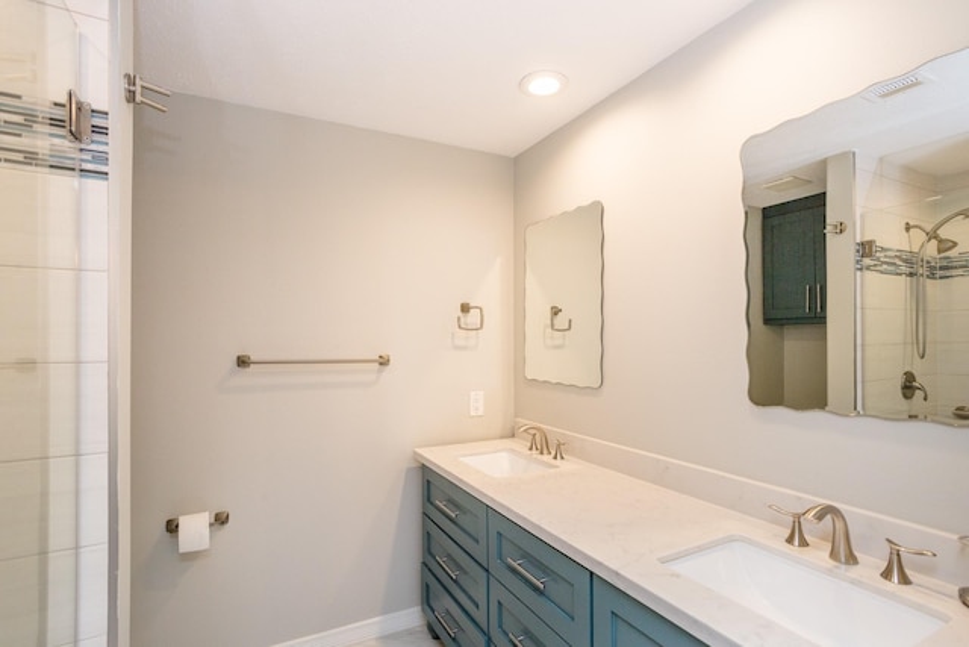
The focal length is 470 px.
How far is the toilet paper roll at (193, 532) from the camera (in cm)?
179.3
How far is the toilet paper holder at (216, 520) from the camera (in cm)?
189.3
